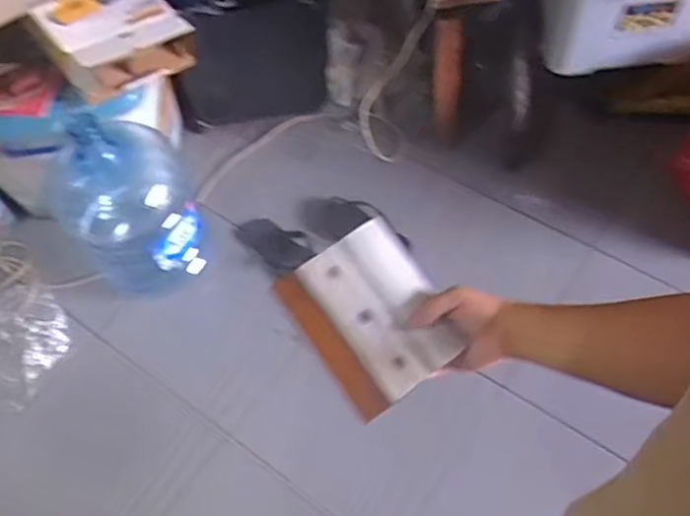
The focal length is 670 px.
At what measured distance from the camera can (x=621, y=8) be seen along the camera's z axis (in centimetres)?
130.2

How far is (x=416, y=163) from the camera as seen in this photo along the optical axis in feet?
5.50

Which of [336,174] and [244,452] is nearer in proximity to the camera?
[244,452]

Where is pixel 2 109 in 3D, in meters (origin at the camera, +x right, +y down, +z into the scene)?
(-0.700, -0.303, 1.375)

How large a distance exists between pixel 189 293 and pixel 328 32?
708mm

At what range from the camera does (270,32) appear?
5.390 feet

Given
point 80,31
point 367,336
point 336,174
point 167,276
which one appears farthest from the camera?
point 336,174

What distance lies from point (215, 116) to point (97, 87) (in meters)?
0.47

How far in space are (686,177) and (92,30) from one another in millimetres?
1268

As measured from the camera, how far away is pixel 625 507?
11.24 inches

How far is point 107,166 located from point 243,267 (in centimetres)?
43.5

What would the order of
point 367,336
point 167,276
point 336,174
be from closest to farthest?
point 367,336
point 167,276
point 336,174

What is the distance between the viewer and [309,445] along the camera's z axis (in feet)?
4.53

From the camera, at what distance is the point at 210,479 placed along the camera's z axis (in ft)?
4.47

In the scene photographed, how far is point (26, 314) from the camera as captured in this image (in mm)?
1504

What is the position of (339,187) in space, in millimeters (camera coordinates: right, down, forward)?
(-14, -183, 1746)

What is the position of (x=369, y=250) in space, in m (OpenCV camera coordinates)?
(0.023, -0.007, 0.640)

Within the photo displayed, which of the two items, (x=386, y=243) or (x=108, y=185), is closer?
(x=386, y=243)

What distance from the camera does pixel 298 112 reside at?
1.82m

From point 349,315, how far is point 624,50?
1133 millimetres

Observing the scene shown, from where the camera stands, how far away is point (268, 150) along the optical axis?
5.608 ft

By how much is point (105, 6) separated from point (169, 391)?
2.635ft

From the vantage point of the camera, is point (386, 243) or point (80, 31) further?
point (80, 31)
